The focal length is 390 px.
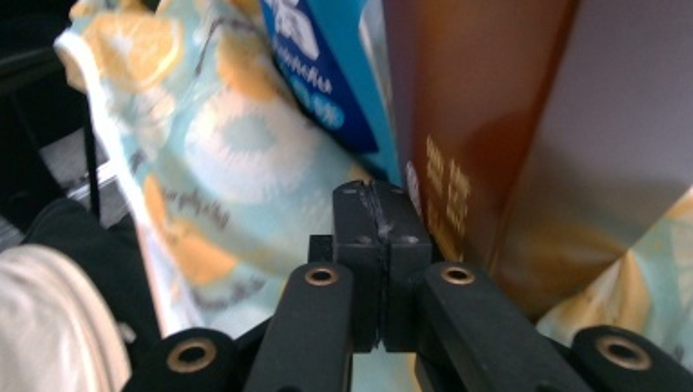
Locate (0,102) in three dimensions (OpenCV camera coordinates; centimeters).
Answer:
(-32.0, -8.7, 36.0)

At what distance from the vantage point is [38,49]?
13.01 inches

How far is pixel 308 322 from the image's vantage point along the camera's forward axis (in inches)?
2.39

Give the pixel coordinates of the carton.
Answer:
(494, 102)

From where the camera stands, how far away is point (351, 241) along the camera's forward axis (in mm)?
82

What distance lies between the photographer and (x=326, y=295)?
2.63 inches

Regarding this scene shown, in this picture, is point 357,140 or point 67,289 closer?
point 357,140

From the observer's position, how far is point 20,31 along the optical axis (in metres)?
0.346

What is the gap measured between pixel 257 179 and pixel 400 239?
69 millimetres

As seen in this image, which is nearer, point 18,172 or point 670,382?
point 670,382

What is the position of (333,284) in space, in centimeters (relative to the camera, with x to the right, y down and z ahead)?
(-0.2, 1.6, 7.0)

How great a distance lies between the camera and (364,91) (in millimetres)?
124

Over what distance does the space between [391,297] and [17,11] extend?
1.576ft

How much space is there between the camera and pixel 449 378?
69 millimetres

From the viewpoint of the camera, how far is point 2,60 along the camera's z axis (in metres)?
0.322

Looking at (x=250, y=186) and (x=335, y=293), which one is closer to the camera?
(x=335, y=293)

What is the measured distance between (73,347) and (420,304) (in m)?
0.239

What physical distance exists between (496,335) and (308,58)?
0.108m
